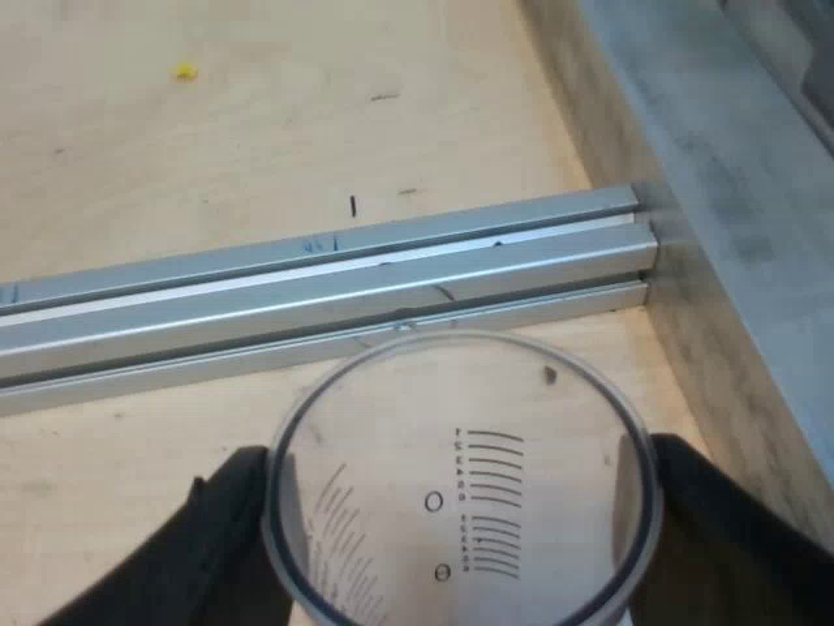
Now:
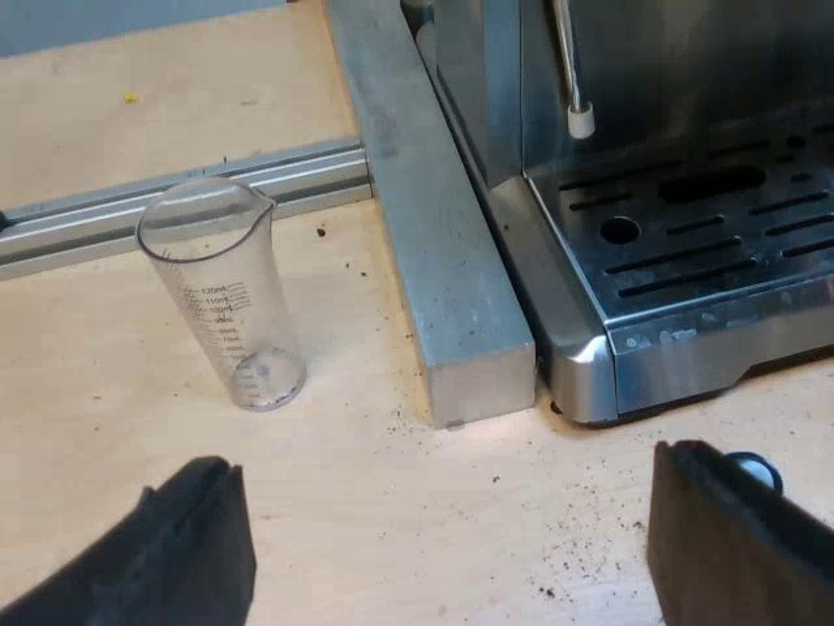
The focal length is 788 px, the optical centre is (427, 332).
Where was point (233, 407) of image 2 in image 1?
out of view
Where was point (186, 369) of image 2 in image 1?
out of view
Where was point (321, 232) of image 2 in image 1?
[548, 375]
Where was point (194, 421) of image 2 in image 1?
out of view
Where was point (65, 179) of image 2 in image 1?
[68, 214]
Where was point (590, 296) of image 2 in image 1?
out of view
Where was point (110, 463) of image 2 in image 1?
out of view
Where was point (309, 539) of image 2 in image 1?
out of view
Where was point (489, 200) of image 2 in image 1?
out of view
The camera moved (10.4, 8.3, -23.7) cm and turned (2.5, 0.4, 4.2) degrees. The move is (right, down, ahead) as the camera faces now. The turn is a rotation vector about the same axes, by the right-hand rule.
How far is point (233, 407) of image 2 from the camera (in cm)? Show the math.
Match in image 1: out of view, so can't triangulate
Estimated depth ≈ 40.5 cm
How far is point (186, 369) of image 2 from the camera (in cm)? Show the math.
Match in image 1: out of view, so can't triangulate
Estimated depth ≈ 42.4 cm
